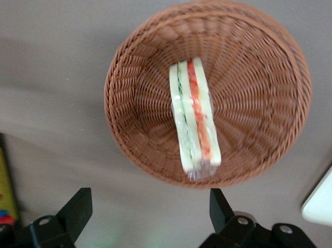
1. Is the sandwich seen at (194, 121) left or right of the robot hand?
right
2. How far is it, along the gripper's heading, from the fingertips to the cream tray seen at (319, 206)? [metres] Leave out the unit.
0.230
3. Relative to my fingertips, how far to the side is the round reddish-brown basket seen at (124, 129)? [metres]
0.058 left
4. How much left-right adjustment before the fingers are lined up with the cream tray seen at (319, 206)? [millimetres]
331 right
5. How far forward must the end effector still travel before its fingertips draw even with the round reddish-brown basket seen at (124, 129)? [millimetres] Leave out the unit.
178
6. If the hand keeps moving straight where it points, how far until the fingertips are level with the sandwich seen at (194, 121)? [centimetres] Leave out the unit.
10.0
